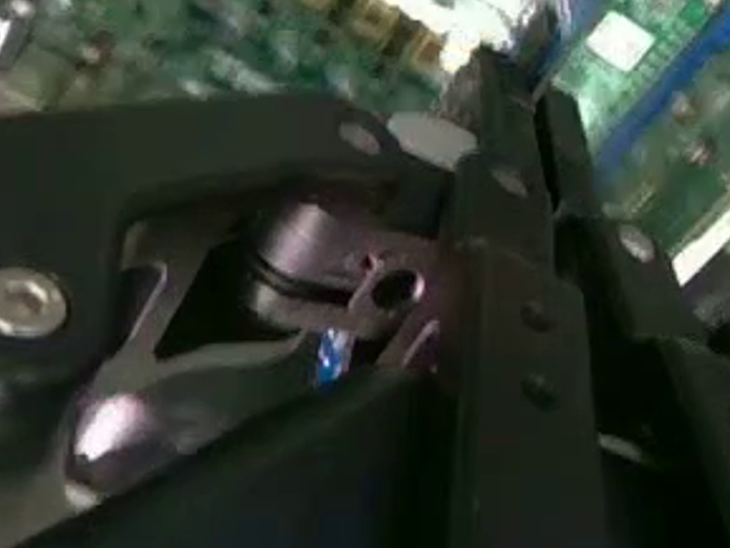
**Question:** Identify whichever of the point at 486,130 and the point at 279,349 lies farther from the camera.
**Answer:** The point at 486,130 sits farther back.

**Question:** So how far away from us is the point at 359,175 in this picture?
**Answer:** Looks like 0.116 m.

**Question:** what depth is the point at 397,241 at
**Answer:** It's about 0.119 m away.

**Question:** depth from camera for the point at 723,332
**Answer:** I'd estimate 0.122 m.

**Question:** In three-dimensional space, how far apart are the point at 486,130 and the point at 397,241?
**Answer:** Close to 0.029 m.

